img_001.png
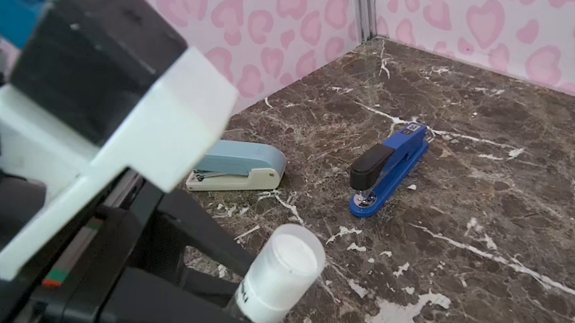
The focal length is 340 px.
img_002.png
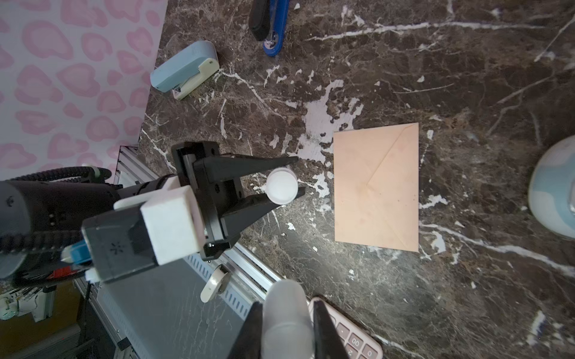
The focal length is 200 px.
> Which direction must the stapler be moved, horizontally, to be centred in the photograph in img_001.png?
Left
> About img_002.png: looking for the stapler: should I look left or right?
Left
